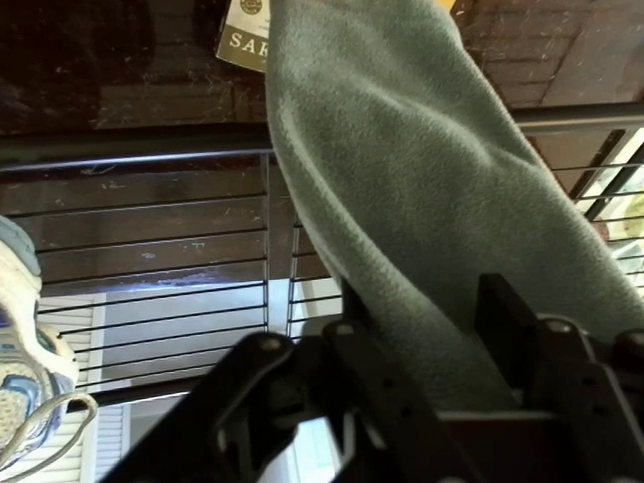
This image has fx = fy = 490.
At what distance from the camera does the hanging cloth located at (386, 135) appear?
(A) 123 millimeters
(B) 172 millimeters
B
depth from camera for the spot at pixel (438, 371)
(A) 623 millimeters
(B) 294 millimeters
(C) 139 millimeters
C
Estimate the distance between the camera and the spot at pixel (585, 267).
(A) 79 millimeters
(B) 155 millimeters
B
Which lies at the greater depth: the spot at pixel (136, 21) or the spot at pixel (490, 282)?
(A) the spot at pixel (490, 282)
(B) the spot at pixel (136, 21)
B
